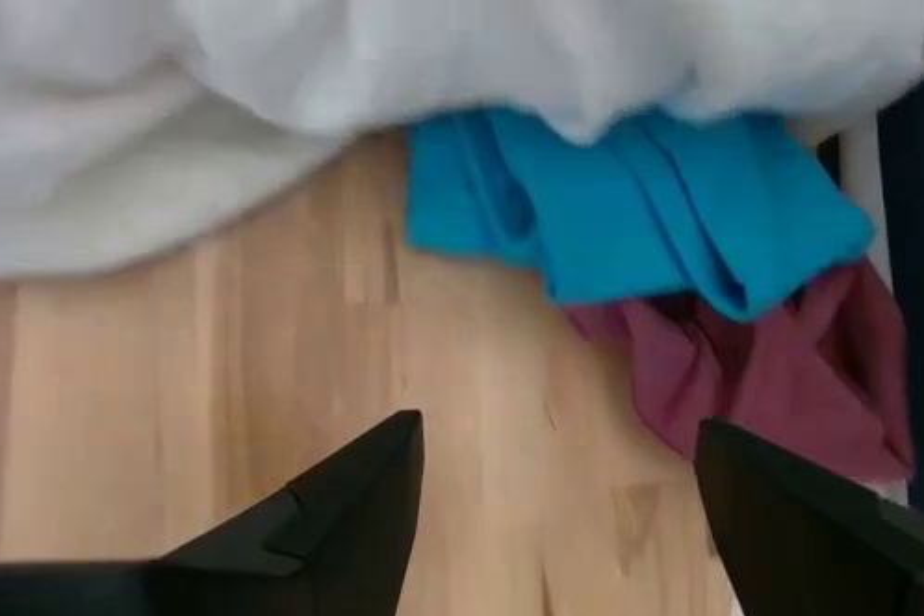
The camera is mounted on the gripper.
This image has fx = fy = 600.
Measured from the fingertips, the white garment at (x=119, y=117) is one hundred thirty-two millimetres away.
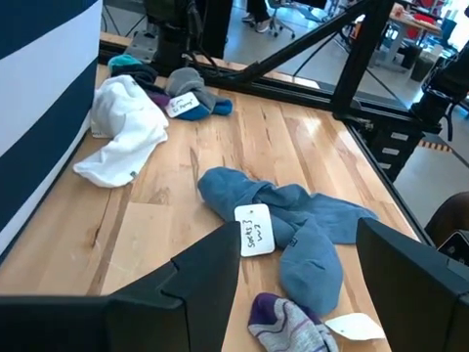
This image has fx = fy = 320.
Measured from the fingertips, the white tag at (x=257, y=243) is two hundred thirteen millimetres away.
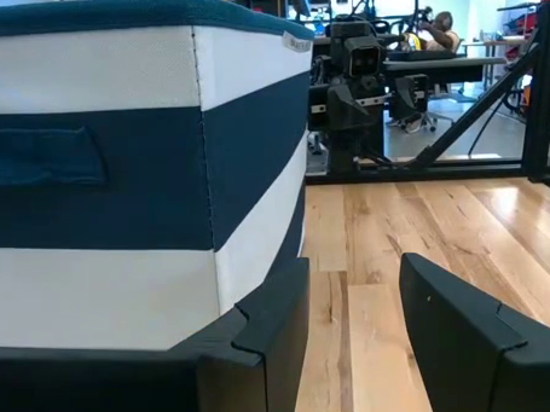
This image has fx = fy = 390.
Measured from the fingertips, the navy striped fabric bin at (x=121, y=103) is one hundred twenty millimetres away.
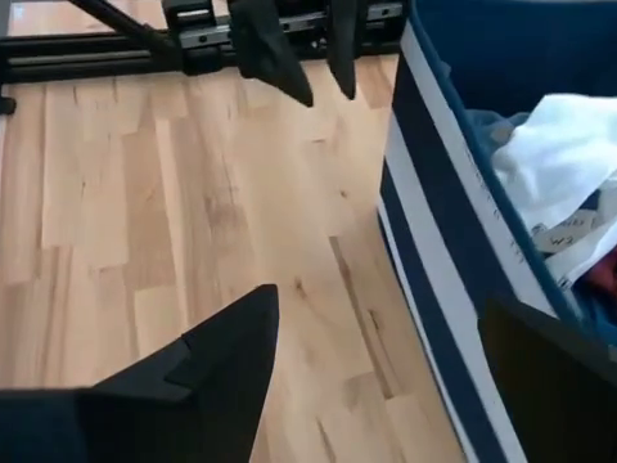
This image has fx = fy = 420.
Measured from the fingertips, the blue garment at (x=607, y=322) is two hundred seventy-seven millimetres away.
